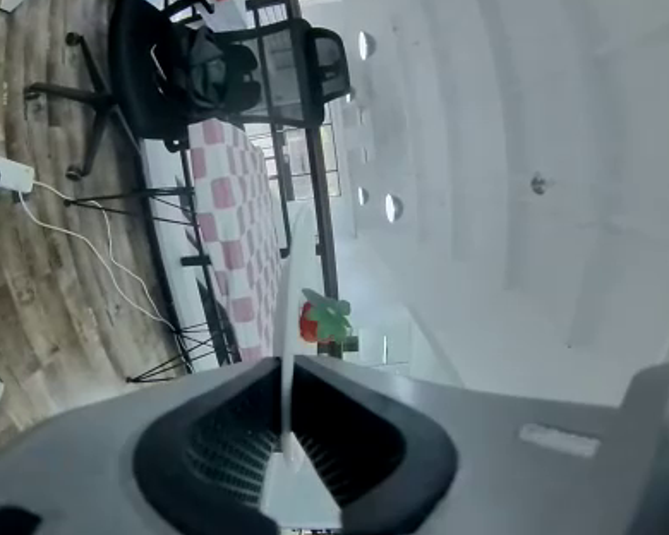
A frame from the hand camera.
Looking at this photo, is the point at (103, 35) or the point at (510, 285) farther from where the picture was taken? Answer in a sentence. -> The point at (510, 285), it's more distant.
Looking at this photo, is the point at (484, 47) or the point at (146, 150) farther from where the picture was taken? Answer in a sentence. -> The point at (484, 47), it's more distant.
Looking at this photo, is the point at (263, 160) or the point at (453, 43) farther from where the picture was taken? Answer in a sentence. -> The point at (453, 43), it's more distant.
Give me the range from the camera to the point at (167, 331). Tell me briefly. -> Around 1.42 metres.
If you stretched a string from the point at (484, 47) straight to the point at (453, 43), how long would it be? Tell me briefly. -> Looks like 0.74 metres.
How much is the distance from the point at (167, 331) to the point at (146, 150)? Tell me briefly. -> Around 1.14 metres, point to point.
